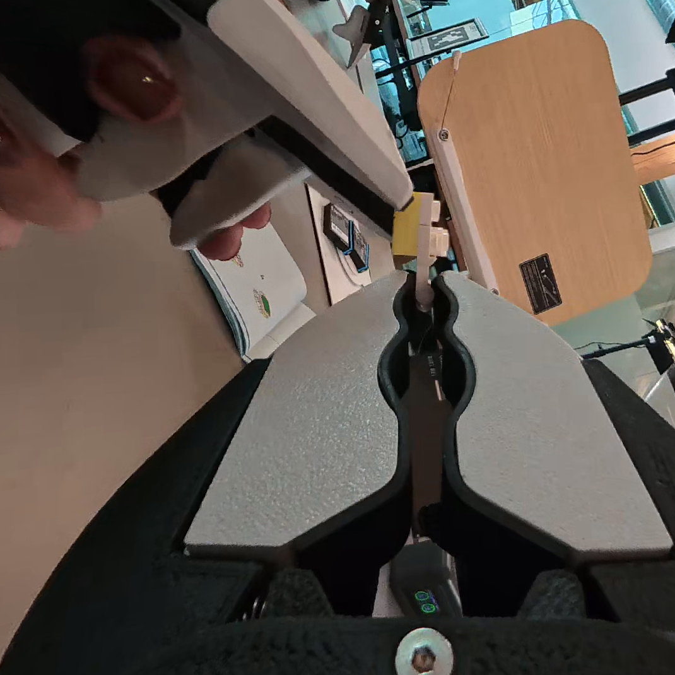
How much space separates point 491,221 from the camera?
572mm

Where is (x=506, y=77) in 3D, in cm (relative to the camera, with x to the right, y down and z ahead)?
(19.5, -29.4, 52.9)

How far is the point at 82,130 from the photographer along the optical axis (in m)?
0.124

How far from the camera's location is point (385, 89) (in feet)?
11.533

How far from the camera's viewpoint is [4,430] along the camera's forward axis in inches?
8.29

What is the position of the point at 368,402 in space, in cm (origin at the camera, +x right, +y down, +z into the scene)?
(0.7, 1.1, 8.7)

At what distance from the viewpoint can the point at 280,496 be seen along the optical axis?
74mm

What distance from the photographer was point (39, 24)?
0.360 ft

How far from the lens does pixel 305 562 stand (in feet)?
0.222

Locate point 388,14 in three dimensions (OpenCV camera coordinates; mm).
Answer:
(311, -1806, 2711)

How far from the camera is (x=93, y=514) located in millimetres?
233

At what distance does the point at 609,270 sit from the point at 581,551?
0.630 m

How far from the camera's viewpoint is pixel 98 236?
0.278 meters
